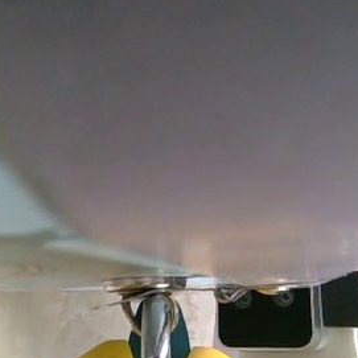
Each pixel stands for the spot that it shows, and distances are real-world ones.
A straight line from the point at column 3, row 307 to the point at column 148, row 316 would be 10 centimetres long.
Of the padlock at column 157, row 338 and the point at column 58, row 172, the one sitting further away is the padlock at column 157, row 338.
For the point at column 230, row 343 versus the point at column 3, row 307, the deeper object is the point at column 230, row 343.
The distance between the lens and the point at column 256, row 344 is 21 centimetres.
Of the two, the point at column 90, row 21 and the point at column 265, row 231, the one nearest the camera is the point at column 90, row 21.
The point at column 148, row 316 is at a depth of 8 centimetres.
Measured point to point, the padlock at column 157, row 338 and the point at column 265, row 231 are 3 centimetres apart.
